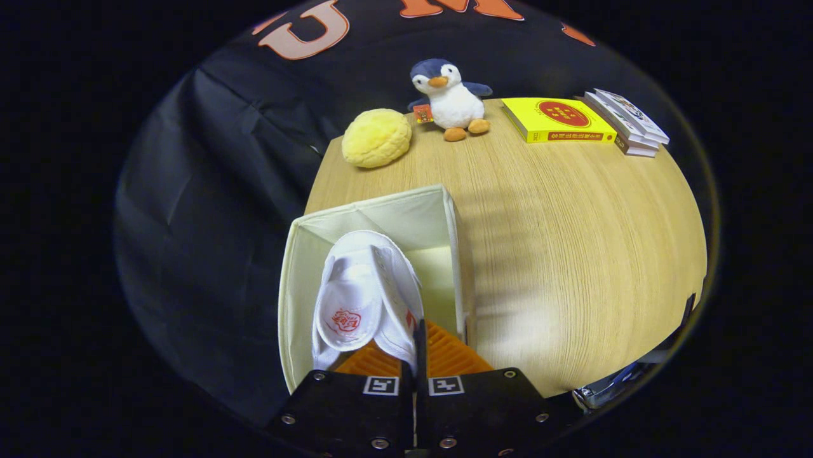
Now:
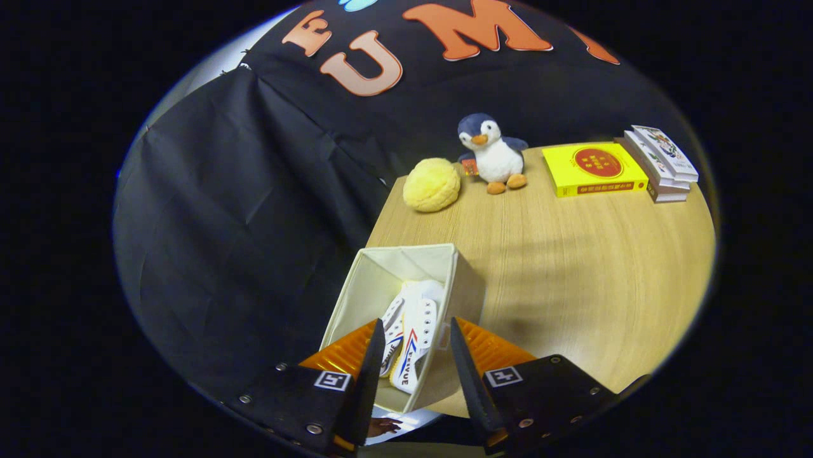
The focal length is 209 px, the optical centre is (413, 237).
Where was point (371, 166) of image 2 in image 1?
[301, 133]
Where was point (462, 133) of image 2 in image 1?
[417, 76]
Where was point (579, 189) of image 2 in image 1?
[550, 135]
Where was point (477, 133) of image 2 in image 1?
[436, 75]
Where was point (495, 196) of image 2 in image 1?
[454, 144]
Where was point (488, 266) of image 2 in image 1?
[467, 217]
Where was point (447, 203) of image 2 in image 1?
[398, 154]
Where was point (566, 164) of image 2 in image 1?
[532, 112]
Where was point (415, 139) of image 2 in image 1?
[353, 99]
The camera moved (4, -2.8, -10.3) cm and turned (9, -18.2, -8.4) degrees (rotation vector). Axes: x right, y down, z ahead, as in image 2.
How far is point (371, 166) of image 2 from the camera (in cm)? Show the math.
Match in image 1: (301, 133)
Lens distortion: too large to triangulate
Depth by eye ≈ 100.8 cm
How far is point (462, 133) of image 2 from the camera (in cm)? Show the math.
Match in image 1: (417, 76)
Lens distortion: too large to triangulate
Depth by eye ≈ 42.2 cm
